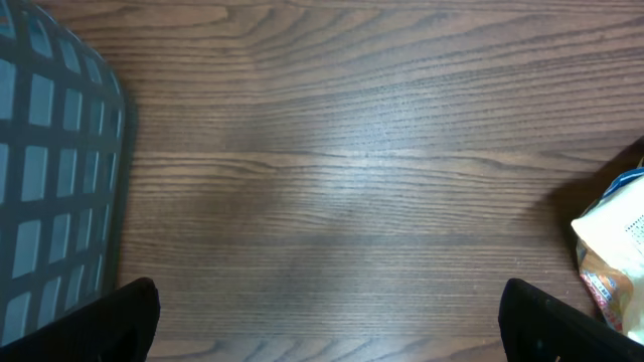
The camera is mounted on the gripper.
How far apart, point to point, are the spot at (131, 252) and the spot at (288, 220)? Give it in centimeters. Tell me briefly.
Straight-line distance, the spot at (131, 252) to the spot at (288, 220): 13.8 cm.
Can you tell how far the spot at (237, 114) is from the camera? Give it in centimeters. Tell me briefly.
The distance between the lens and the spot at (237, 114) is 27.8 cm.
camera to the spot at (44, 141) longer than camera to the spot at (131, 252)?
No.
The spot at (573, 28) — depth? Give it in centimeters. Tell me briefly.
From the lens, the spot at (573, 28) is about 28.3 cm away.
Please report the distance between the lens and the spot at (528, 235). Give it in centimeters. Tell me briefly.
The distance between the lens and the spot at (528, 235) is 28.7 cm.
